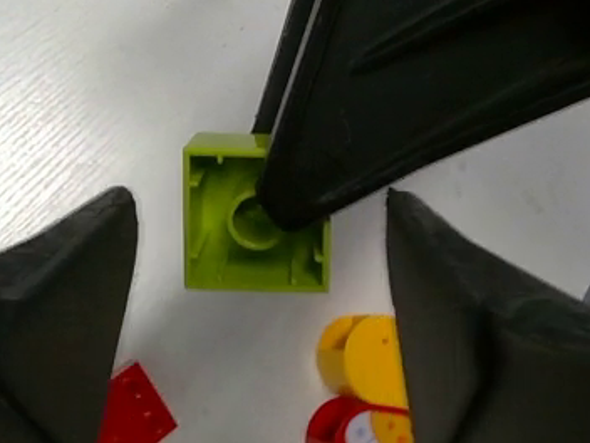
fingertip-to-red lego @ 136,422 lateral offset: left 5 centimeters
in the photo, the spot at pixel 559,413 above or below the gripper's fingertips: below
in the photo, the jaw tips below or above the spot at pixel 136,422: above
